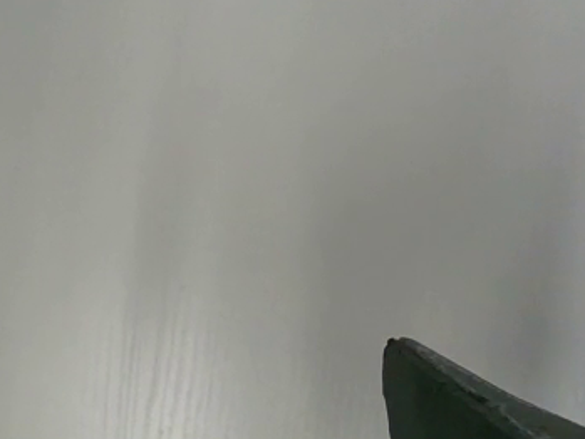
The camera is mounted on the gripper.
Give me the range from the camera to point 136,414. Approximately 282 millimetres.
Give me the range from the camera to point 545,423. Approximately 104 millimetres.
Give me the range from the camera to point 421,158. Approximately 259 millimetres.
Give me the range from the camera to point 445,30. Approximately 264 millimetres.
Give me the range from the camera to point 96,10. Approximately 322 millimetres.
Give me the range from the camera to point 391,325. Approximately 253 millimetres.
